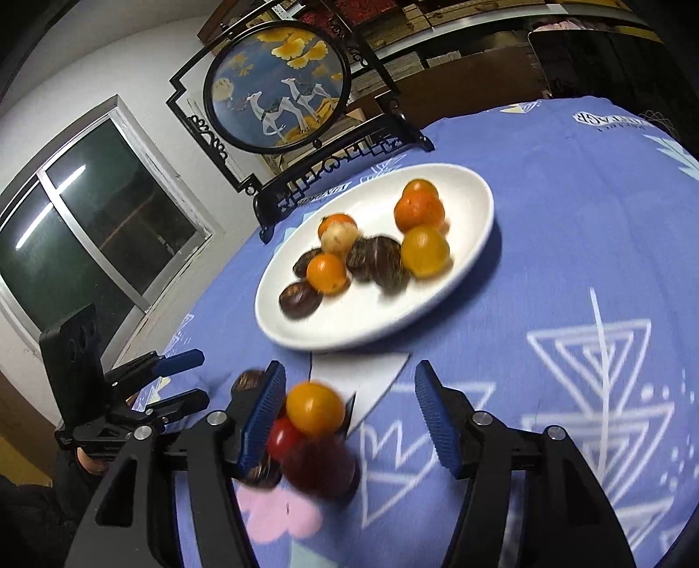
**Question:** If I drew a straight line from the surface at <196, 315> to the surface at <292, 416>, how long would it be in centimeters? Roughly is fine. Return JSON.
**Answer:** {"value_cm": 41}

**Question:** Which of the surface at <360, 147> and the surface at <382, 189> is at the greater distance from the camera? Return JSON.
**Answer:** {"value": "surface at <360, 147>"}

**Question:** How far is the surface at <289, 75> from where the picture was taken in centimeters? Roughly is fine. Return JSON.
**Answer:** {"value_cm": 38}

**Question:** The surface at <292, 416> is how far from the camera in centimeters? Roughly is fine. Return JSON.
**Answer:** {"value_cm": 15}

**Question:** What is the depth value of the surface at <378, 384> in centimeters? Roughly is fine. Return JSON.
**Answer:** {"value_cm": 17}

